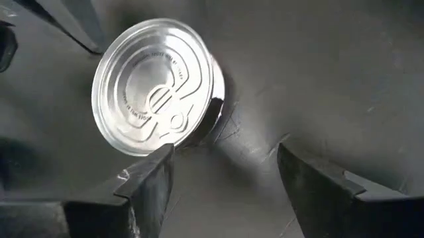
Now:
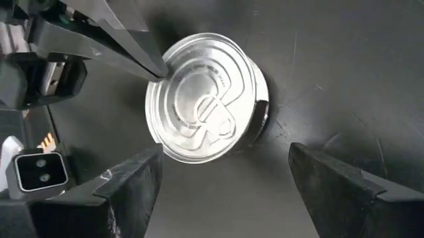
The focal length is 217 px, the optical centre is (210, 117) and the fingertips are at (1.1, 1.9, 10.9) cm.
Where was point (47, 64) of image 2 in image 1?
out of view
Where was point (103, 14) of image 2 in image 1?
out of view
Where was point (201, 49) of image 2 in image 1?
[161, 36]
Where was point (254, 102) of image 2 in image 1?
[209, 98]
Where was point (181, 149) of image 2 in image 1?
[127, 140]
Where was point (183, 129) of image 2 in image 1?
[132, 119]
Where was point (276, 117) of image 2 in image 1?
[231, 114]
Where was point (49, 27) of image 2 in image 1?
out of view
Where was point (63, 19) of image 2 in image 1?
out of view
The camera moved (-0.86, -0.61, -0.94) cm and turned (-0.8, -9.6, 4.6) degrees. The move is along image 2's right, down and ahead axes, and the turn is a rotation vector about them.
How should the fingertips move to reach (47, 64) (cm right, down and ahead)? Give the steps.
Match in image 1: out of view, so can't triangulate
Depth by eye ≈ 17.1 cm
Right of the camera ≈ -13.0 cm
Down from the camera ≈ -4.3 cm
From the fingertips = (right, down, depth) - fingertips = (-13.0, -4.3, 17.1) - (1.1, 1.9, 10.9) = (-14.1, -6.2, 6.2) cm
Between the fingers? no
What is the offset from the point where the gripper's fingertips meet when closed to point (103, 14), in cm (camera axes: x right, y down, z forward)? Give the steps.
Match in image 1: out of view, so can't triangulate
Depth by eye ≈ 13.4 cm
Right of the camera = (x - centre x) × depth / focal length = (103 - 210) × 13.4 / 217 = -6.6 cm
Down from the camera = (y - centre y) × depth / focal length = (14 - 117) × 13.4 / 217 = -6.4 cm
From the fingertips = (right, down, depth) - fingertips = (-6.6, -6.4, 13.4) - (1.1, 1.9, 10.9) = (-7.7, -8.3, 2.5) cm
Between the fingers? no
